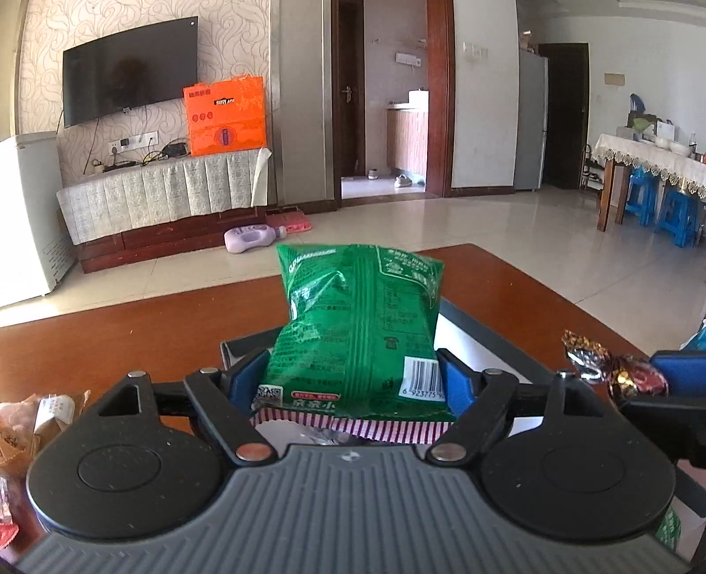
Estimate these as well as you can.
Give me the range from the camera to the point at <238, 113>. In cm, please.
about 146.5 centimetres
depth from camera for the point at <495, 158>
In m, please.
about 2.761 metres
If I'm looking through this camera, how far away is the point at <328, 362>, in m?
about 0.109 metres
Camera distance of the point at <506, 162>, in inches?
about 111.2 inches
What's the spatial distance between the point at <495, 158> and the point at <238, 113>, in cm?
about 233.4 centimetres
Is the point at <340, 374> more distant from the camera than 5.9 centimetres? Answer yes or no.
yes
